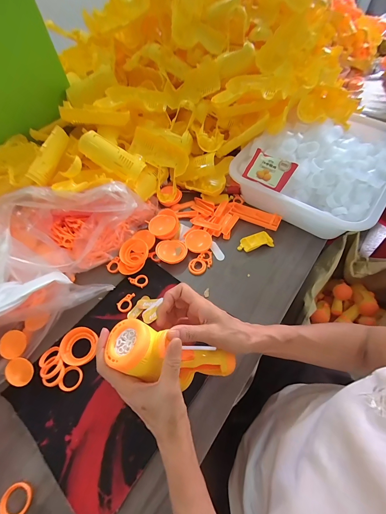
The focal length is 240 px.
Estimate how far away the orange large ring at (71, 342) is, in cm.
39.8
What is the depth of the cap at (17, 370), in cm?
37.4
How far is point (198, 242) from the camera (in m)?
0.489
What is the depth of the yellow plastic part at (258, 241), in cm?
50.0
